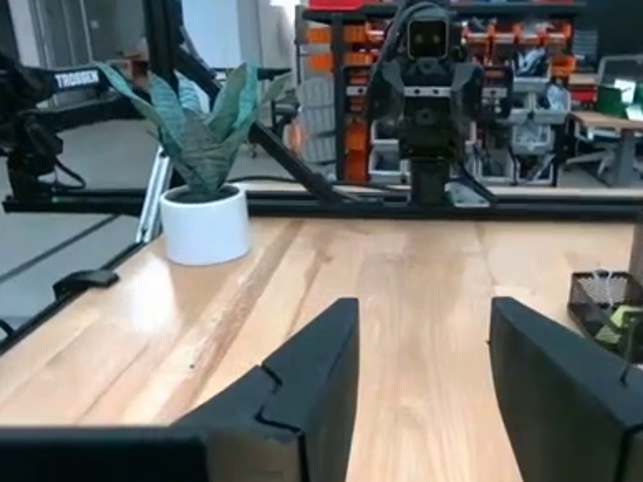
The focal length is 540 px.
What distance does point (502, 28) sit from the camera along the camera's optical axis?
2.146 m

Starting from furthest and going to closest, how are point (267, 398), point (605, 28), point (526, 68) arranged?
point (605, 28)
point (526, 68)
point (267, 398)

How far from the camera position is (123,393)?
1.334 ft

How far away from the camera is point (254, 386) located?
69mm

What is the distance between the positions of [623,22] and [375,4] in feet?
8.894

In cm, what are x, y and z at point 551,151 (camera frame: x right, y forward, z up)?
(98.9, 221.4, 38.5)

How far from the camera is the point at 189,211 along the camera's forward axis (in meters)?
0.603

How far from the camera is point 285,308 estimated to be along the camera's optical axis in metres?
0.518

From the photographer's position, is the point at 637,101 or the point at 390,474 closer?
the point at 390,474

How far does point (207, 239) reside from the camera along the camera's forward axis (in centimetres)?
61.5

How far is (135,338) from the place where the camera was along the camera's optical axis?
48.0cm

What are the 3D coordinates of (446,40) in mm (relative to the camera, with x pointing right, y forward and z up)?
(136, 565, 217)

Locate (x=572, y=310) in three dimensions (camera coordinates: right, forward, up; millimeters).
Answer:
(227, 464, -63)

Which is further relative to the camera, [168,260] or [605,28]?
[605,28]

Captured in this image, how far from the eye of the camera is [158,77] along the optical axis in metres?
0.711

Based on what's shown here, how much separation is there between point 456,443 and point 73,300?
405 millimetres

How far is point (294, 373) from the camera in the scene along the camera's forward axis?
0.238 feet

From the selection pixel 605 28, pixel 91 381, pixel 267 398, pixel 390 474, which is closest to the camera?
pixel 267 398

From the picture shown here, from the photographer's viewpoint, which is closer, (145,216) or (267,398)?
(267,398)

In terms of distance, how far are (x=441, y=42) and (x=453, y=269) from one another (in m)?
0.249

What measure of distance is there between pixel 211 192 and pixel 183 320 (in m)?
0.187

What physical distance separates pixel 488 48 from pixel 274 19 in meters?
2.955

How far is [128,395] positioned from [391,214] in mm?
447
